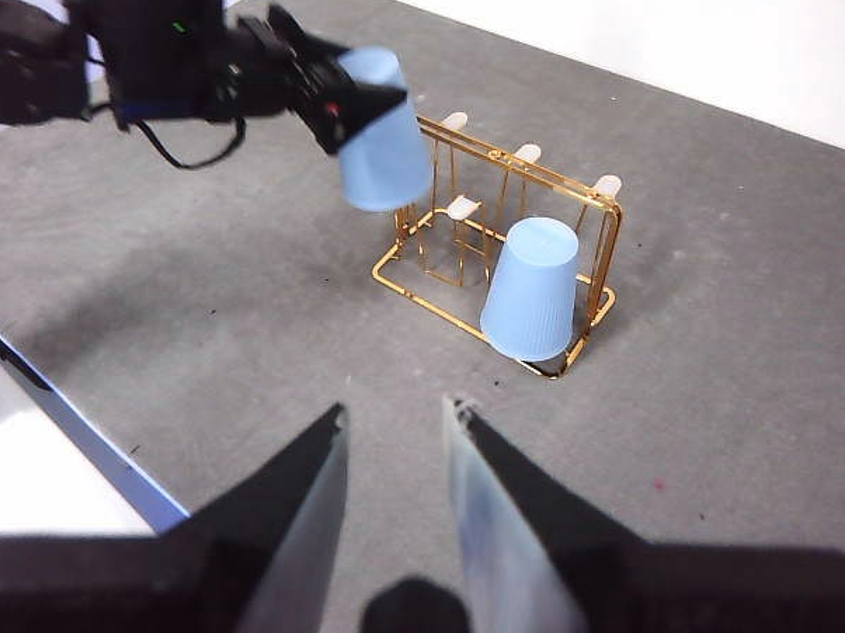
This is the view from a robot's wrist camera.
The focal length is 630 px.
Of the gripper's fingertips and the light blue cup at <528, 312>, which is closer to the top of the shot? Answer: The light blue cup at <528, 312> is closer to the top edge than the gripper's fingertips.
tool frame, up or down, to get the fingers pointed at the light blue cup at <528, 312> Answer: For pointing at the light blue cup at <528, 312>, the required vertical shift in the end effector's frame is down.
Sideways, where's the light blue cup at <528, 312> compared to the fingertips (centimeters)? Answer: The left/right gap between the gripper fingers and the light blue cup at <528, 312> measures 10 cm to the right.
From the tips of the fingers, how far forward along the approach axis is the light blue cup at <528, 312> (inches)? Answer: The light blue cup at <528, 312> lies ahead of the gripper tips, along the gripper axis, by 14 in.
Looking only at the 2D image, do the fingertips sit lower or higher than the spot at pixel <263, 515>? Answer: In the 2D image, the fingertips appear higher than the spot at pixel <263, 515>.
